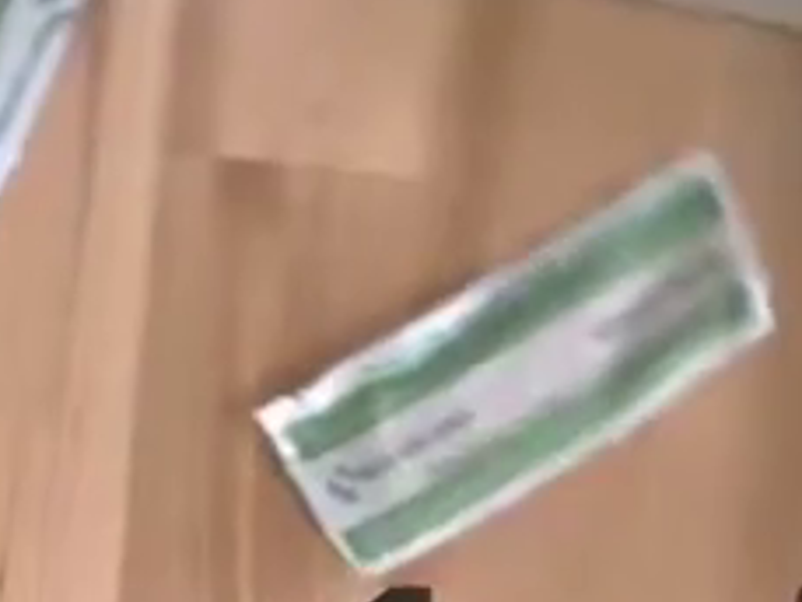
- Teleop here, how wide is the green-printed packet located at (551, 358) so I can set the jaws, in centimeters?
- 3.4 cm.
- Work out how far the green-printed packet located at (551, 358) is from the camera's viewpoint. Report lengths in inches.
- 7.6 in.
